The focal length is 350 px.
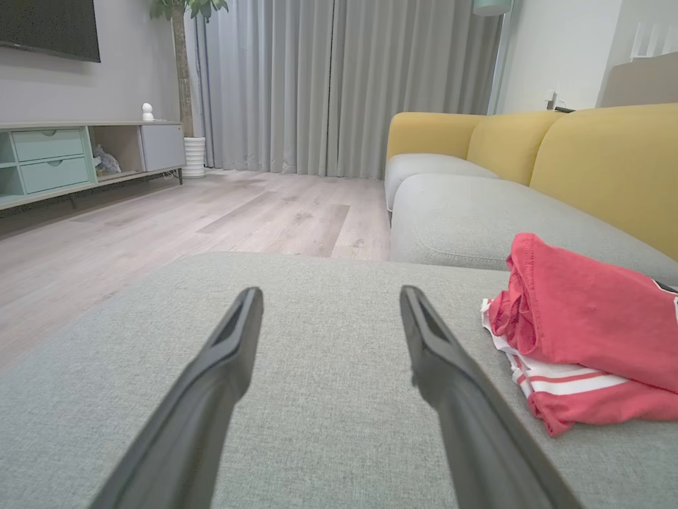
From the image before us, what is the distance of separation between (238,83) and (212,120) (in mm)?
489

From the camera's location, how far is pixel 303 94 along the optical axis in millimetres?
3624

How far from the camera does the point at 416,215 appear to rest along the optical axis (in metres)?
0.94

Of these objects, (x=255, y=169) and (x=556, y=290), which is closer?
(x=556, y=290)

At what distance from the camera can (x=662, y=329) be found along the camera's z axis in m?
0.26

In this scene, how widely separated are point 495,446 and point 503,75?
3.70m

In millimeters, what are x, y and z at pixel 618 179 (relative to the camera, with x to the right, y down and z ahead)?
(812, -217, 1008)

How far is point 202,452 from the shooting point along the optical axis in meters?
0.06

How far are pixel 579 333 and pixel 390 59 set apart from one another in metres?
3.76

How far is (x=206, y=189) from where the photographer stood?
2.76 metres

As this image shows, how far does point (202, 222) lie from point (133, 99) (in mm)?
1582

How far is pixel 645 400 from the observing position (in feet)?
0.74

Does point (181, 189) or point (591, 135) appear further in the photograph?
point (181, 189)

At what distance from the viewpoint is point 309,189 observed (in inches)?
117.89

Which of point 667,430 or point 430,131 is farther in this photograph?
point 430,131

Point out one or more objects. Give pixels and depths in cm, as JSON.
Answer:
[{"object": "garment", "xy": [611, 333], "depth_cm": 25.3}]

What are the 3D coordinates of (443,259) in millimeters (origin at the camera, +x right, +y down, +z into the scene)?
(203, 9, 677)

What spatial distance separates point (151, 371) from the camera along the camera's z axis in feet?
0.85
